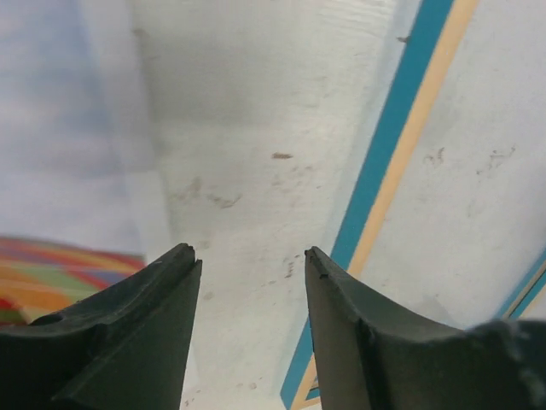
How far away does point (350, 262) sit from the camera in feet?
0.86

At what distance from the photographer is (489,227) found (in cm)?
35.3

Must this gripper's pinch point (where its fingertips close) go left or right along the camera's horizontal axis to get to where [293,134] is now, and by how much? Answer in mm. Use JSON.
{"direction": "right", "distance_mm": 21}

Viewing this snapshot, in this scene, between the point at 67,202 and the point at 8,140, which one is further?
the point at 67,202

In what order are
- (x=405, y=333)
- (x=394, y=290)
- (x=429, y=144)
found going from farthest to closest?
(x=394, y=290)
(x=429, y=144)
(x=405, y=333)

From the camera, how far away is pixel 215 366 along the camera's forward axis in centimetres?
30.1

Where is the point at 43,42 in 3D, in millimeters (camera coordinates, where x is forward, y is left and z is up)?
(135, 86, 61)

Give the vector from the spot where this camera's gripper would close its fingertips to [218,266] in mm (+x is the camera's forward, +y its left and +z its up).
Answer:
(90, 25, -21)

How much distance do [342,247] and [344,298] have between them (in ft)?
0.59

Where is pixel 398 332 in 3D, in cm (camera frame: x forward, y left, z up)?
(6.5, -2.2, -2.2)

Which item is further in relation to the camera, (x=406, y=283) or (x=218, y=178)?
(x=406, y=283)

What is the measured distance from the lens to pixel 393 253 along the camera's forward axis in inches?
12.30

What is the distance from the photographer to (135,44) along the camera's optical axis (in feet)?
0.49

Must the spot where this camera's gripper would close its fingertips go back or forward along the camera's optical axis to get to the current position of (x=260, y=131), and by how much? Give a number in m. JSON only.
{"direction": "forward", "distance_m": 0.047}

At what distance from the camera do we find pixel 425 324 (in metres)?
0.07

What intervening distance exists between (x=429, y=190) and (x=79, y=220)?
0.24 m

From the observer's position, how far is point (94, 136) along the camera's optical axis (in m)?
0.16

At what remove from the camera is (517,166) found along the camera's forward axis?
314 millimetres

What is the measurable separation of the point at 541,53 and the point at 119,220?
286 mm

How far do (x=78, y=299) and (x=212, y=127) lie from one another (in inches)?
4.83

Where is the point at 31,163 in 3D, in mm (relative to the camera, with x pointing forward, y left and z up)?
(154, 104, 18)

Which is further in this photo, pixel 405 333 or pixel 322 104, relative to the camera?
pixel 322 104

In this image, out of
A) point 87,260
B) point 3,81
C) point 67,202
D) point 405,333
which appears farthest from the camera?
point 87,260

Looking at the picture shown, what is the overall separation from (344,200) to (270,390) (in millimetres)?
226

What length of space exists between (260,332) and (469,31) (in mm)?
253

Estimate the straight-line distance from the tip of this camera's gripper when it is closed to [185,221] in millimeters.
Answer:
73

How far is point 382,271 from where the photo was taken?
32.1cm
